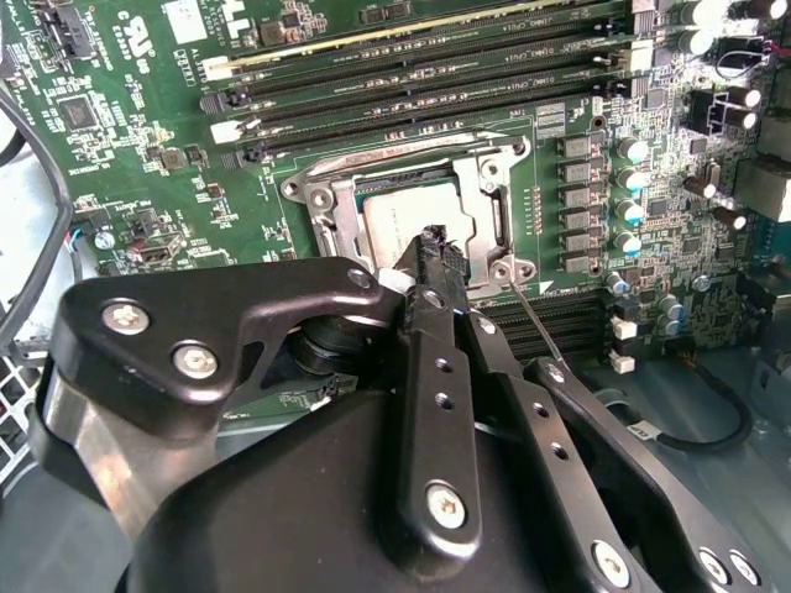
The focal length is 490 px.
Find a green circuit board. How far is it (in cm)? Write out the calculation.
Location: (182, 111)
Edge pixels: (58, 162), (733, 179)
Apparent span = √((733 - 58)² + (179 - 162)²) = 675 px
True span ≈ 28.0 cm
Distance = focal length × true span / apparent span = 490 × 28.0 / 675 = 20.3 cm
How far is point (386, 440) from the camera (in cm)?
8.1
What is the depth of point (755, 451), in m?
0.196
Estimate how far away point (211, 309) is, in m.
0.083
